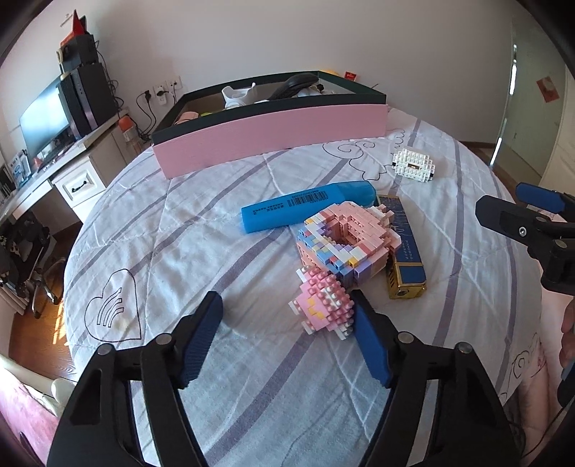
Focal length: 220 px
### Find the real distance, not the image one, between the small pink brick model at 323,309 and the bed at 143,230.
165 mm

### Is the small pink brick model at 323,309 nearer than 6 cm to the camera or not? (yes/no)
no

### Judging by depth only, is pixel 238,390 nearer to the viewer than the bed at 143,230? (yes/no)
yes

